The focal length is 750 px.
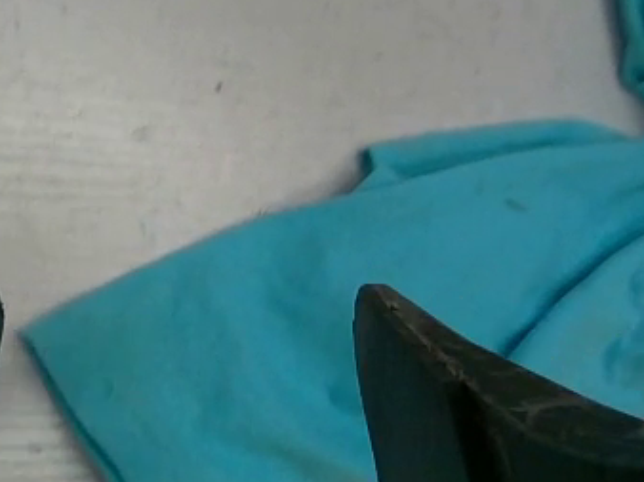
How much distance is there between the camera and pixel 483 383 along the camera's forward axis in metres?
0.10

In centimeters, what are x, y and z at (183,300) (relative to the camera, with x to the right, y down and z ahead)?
(-4.2, 1.8, 22.5)

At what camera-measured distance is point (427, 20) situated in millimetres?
291

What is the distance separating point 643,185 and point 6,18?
0.27 metres

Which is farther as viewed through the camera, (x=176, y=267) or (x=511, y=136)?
(x=511, y=136)

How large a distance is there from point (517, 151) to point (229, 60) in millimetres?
127

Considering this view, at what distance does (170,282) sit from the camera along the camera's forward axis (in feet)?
0.73

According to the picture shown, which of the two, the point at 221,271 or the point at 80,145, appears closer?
the point at 80,145

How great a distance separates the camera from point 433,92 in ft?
0.96

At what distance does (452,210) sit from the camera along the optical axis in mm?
272

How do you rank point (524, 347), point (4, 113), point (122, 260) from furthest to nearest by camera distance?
point (524, 347), point (122, 260), point (4, 113)

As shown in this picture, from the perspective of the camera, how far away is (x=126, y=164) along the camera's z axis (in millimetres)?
219

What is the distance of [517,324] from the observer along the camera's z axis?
289 mm

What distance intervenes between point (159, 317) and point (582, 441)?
0.531ft

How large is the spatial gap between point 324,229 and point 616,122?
176 millimetres

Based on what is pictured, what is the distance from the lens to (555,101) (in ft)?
1.09

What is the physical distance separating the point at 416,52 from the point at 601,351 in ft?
0.46

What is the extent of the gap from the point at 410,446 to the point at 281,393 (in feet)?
0.42

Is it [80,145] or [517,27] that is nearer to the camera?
[80,145]

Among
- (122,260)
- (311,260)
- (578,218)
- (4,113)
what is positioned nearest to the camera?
(4,113)

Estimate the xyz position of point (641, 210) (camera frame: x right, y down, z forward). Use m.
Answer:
(0.134, -0.013, 0.342)

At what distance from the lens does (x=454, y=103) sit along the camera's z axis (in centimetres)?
29.7

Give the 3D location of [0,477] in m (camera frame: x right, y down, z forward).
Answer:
(-0.088, 0.066, 0.197)
